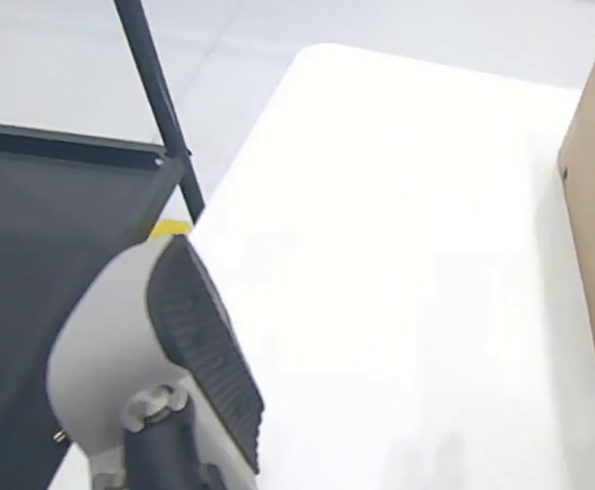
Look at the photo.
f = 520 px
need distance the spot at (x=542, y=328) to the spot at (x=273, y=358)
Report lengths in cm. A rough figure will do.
17 cm
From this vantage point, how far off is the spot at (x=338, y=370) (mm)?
304 mm
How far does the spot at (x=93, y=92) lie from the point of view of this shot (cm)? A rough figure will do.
149 cm
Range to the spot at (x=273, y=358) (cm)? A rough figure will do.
31 cm
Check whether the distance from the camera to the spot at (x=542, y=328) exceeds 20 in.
no
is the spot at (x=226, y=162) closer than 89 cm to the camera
no
